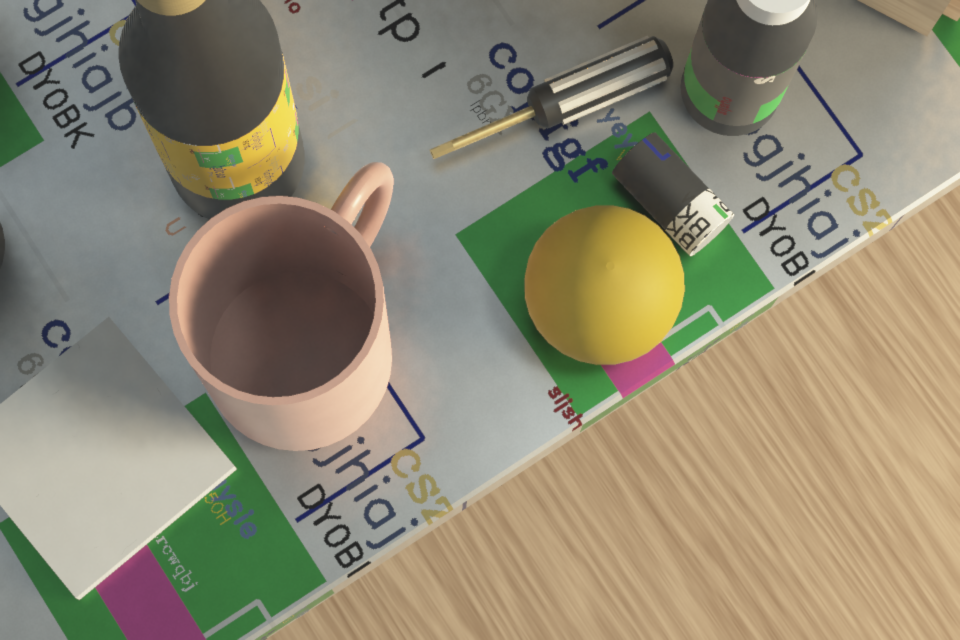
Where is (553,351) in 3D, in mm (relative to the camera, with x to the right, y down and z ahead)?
(32, 14, 876)

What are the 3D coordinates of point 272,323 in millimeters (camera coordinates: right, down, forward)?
(-89, 2, 872)

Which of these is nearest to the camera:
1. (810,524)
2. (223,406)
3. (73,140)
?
(223,406)

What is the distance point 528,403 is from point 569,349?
0.149 ft

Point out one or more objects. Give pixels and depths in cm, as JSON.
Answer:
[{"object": "screwdriver", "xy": [583, 89], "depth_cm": 88.0}, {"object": "ball", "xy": [604, 285], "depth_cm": 81.4}]

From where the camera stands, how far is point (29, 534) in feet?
2.776

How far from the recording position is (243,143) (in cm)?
78.2

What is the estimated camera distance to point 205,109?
74.2 centimetres

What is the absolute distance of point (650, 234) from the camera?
828mm

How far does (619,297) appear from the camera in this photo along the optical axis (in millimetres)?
815

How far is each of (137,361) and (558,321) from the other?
182 millimetres

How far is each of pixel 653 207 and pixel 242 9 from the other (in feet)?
0.729

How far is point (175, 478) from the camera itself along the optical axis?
0.852 m

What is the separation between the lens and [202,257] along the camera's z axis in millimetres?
785

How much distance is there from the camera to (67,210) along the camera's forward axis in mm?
885

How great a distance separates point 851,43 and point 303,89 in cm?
24.5

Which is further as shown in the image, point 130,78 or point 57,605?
point 57,605

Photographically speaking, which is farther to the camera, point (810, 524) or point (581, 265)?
point (810, 524)
